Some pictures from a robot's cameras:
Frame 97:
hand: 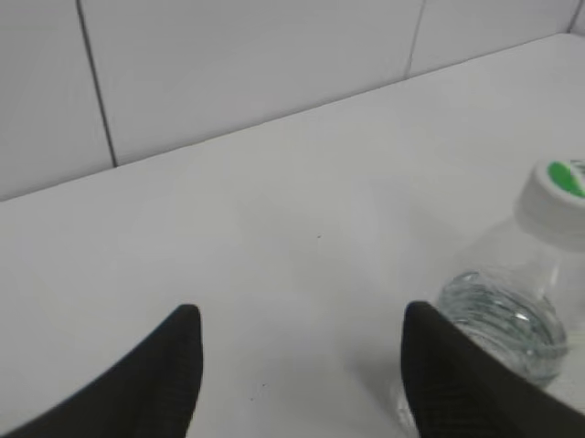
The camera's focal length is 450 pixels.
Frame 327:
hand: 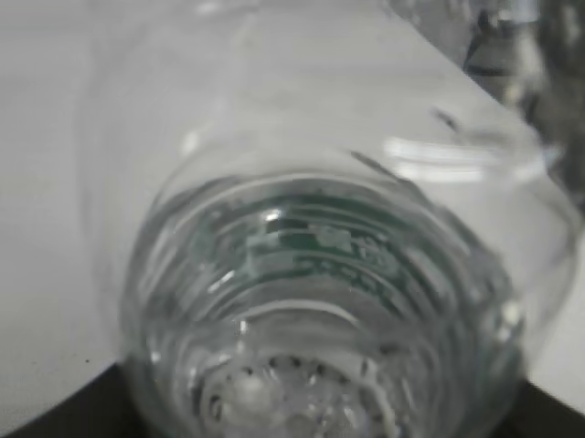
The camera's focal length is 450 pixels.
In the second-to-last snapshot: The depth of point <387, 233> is 41 centimeters.
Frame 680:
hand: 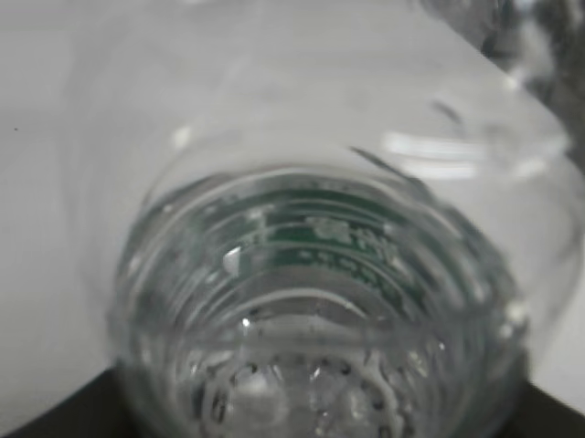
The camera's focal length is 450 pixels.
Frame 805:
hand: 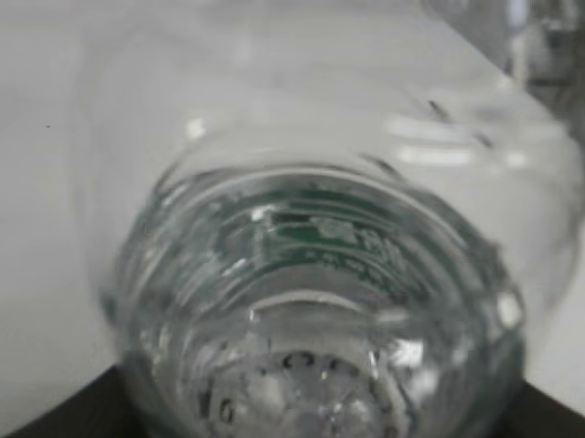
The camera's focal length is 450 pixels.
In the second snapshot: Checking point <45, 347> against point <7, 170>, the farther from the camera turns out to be point <7, 170>.
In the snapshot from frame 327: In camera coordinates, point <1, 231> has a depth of 22 centimeters.
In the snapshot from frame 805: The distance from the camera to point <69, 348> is 19 centimeters.
